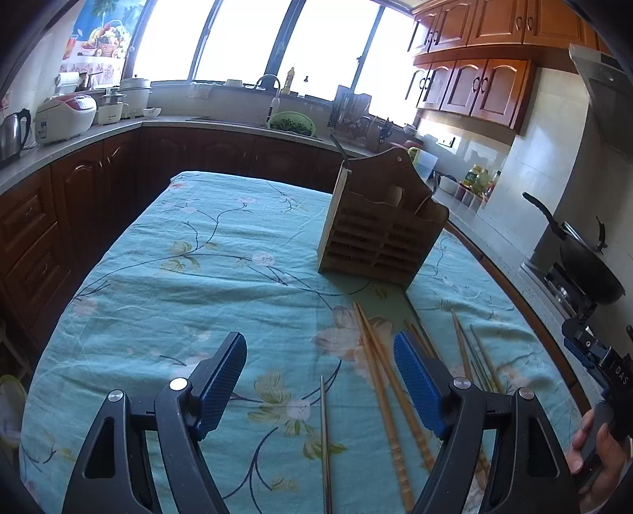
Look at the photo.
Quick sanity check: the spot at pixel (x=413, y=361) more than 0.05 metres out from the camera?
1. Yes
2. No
1

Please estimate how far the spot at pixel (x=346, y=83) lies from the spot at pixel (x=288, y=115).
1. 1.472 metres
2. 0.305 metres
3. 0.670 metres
3

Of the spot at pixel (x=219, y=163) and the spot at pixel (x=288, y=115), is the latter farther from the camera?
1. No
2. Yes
2

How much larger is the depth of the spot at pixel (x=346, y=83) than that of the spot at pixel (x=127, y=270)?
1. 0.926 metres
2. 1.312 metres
2

